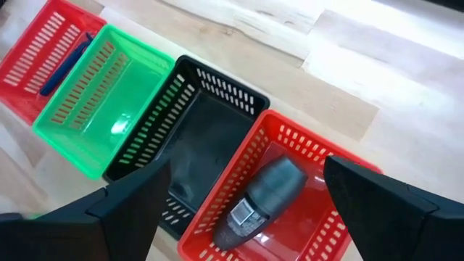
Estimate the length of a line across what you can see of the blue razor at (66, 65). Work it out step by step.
Physical span ≈ 11.2 cm
Edge pixels: (42, 95), (91, 36)
Apparent span = √((91 - 42)² + (95 - 36)²) = 77 px
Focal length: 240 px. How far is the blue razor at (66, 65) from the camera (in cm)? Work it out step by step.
Depth = focal length · physical span / apparent span = 240 · 11.2 / 77 = 34.9 cm
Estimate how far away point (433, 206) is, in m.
0.061
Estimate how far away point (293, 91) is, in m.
0.281
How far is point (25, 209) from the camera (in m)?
0.316
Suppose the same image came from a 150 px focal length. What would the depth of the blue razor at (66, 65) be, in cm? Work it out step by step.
Depth = focal length · physical span / apparent span = 150 · 11.2 / 77 = 21.8 cm
